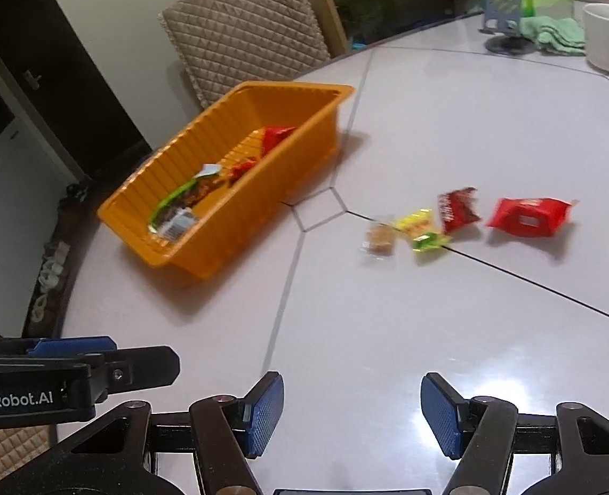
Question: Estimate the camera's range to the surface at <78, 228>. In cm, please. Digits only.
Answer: 244.2

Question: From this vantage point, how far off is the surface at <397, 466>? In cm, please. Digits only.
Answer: 21.3

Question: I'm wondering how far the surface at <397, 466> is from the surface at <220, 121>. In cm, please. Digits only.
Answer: 47.4

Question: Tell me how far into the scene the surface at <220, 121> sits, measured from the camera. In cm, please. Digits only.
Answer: 52.9

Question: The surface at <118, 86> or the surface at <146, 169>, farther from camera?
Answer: surface at <118, 86>

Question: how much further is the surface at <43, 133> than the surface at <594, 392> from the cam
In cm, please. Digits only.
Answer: 236.1

